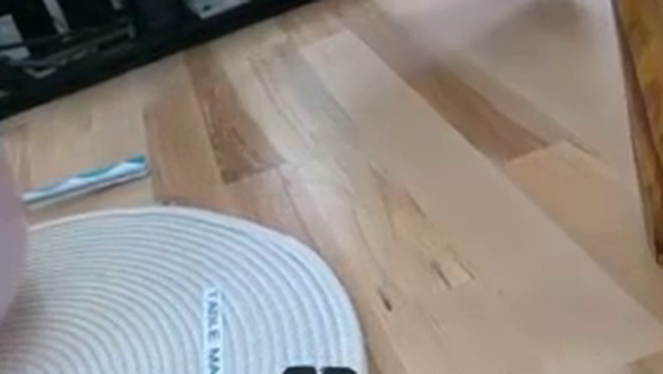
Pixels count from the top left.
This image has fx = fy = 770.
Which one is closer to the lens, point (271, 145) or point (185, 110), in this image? Point (271, 145)
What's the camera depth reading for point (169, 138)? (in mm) Roughly 560 millimetres
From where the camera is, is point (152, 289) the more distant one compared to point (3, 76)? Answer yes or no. No
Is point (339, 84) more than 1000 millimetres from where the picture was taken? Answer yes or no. No
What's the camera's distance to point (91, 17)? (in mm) Roughly 1234 millimetres
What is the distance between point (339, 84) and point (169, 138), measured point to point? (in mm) Roughly 129 millimetres
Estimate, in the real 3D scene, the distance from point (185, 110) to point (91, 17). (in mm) Roughly 724 millimetres
